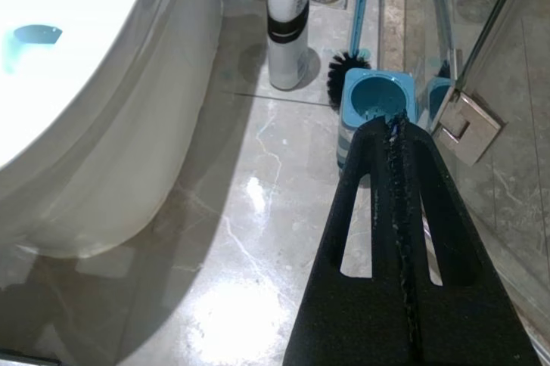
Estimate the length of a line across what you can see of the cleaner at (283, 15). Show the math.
True size ≈ 6.2 cm
Edge pixels: (268, 15), (308, 15)
Apparent size = 308 - 268 = 40 px
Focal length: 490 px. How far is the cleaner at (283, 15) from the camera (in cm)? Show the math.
Depth = focal length · true size / apparent size = 490 · 6.2 / 40 = 76.0 cm
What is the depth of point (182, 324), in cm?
67.1
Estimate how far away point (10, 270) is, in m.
0.685
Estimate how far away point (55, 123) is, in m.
0.374
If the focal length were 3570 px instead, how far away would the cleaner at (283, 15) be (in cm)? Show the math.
Depth = focal length · true size / apparent size = 3570 · 6.2 / 40 = 553.4 cm
